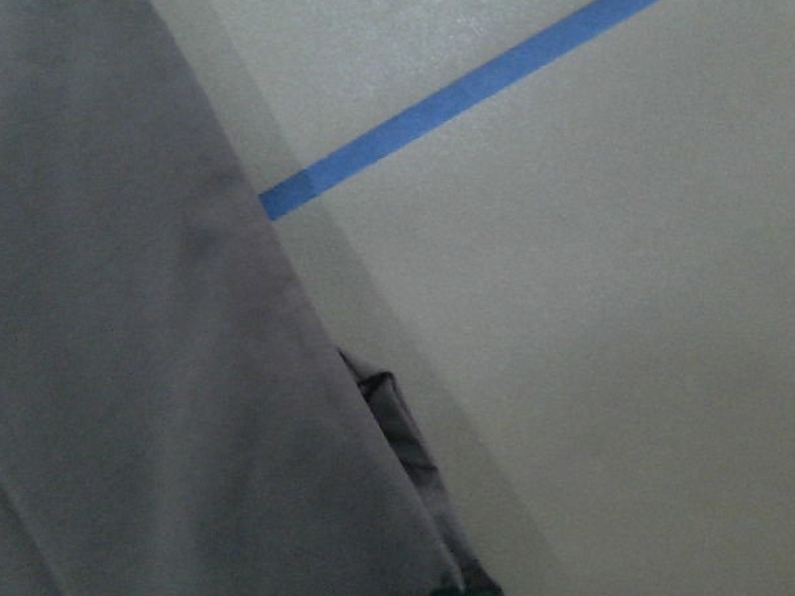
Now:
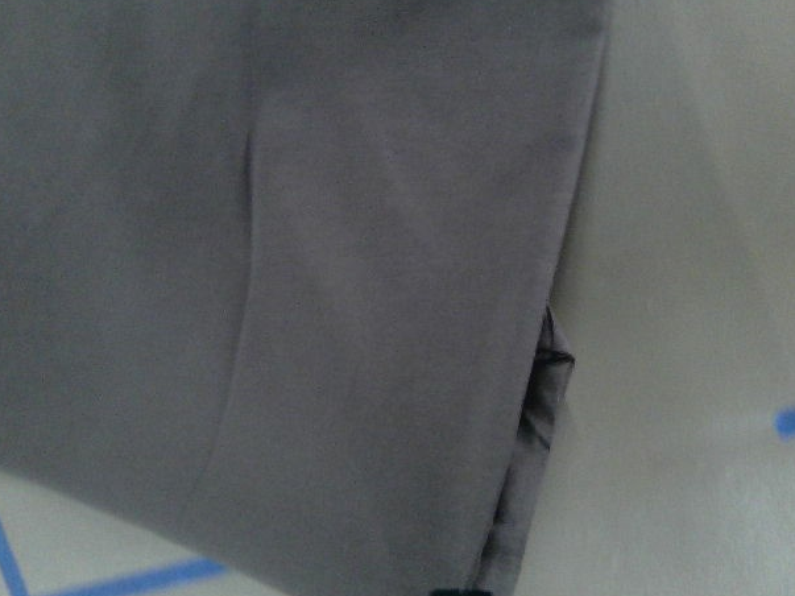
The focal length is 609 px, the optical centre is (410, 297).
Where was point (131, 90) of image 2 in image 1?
out of view
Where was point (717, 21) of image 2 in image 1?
out of view
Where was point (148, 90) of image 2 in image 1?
out of view
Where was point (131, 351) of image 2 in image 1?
out of view
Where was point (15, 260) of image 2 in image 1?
out of view
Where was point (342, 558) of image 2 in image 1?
out of view
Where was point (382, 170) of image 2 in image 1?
out of view
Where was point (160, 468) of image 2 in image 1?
out of view
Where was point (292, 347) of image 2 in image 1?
out of view
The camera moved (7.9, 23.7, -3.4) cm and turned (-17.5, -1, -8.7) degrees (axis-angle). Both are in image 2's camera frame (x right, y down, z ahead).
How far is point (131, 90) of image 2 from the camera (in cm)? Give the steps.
Match in image 1: out of view, so can't triangulate
Estimated depth ≈ 24.7 cm
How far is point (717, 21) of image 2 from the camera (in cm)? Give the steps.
Match in image 1: out of view, so can't triangulate
Estimated depth ≈ 20.7 cm
